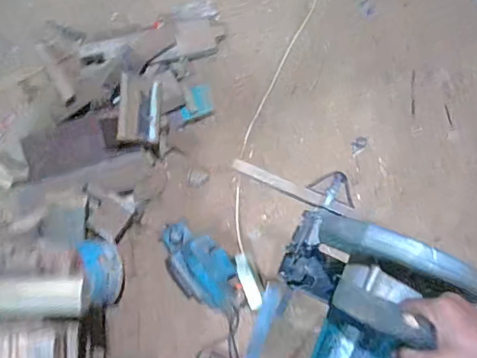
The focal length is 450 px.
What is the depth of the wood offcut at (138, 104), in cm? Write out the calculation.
Edge pixels: (142, 76), (137, 143)
Physical size: about 19.2 cm
Size in pixels = sqrt((142 - 137)^2 + (143 - 76)^2) = 67 px
Depth = focal length * physical size / size in pixels = 450 * 19.2 / 67 = 129.0 cm
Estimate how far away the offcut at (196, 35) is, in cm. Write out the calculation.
Edge pixels: (176, 37), (215, 37)
Physical size: about 13.1 cm
Size in pixels = 215 - 176 = 39 px
Depth = focal length * physical size / size in pixels = 450 * 13.1 / 39 = 151.2 cm
